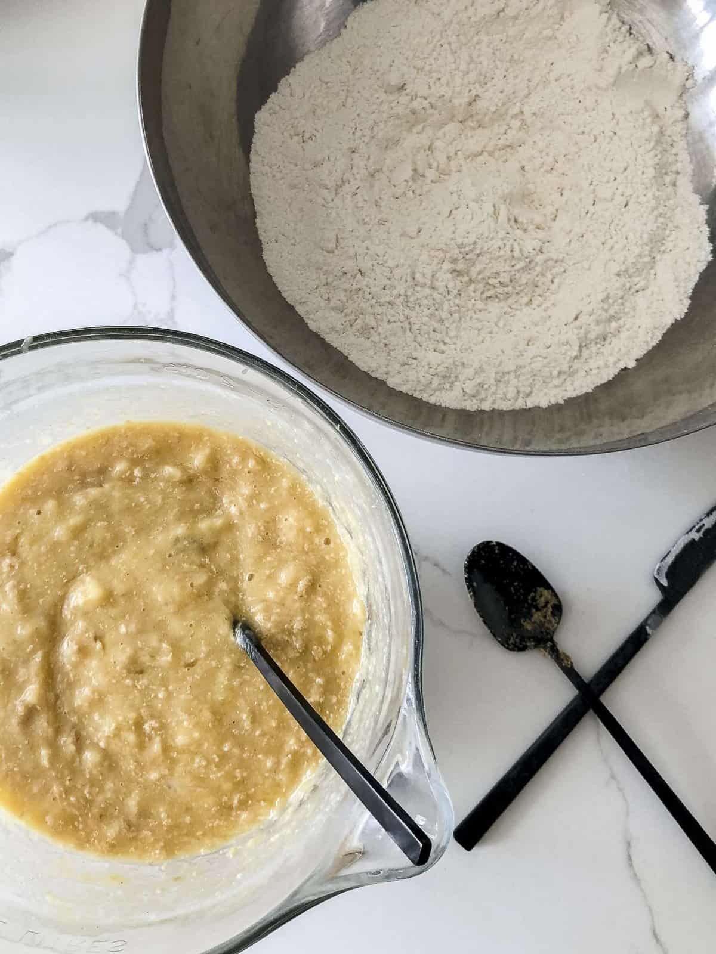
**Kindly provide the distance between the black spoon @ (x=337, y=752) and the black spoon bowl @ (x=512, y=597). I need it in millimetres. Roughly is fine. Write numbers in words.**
One hundred forty-two millimetres.

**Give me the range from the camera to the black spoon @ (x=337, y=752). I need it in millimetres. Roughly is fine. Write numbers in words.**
Four hundred sixty-nine millimetres.

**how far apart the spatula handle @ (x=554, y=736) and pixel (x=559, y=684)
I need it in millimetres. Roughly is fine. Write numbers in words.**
Twenty-four millimetres.

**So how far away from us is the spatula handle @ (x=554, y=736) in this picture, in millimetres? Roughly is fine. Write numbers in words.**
Five hundred seventy-six millimetres.

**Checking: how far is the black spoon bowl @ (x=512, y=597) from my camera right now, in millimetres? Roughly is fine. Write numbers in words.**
Five hundred eighty-one millimetres.

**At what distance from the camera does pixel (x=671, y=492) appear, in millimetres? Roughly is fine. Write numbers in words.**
Six hundred one millimetres.

